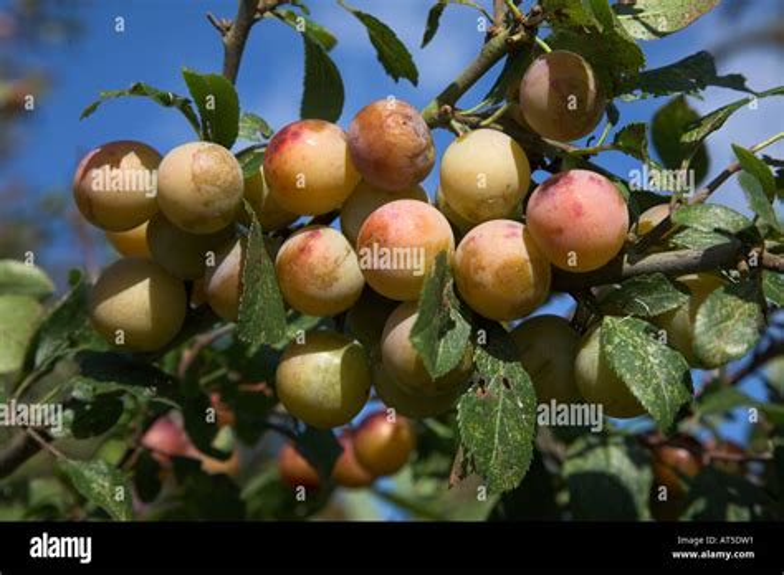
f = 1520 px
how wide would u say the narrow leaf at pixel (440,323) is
Just about 0.6in.
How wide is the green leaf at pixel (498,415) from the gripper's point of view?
Just about 0.8in.
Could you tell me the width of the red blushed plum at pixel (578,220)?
Just about 1.1in.
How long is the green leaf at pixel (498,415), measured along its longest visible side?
Roughly 1.8in at its longest.
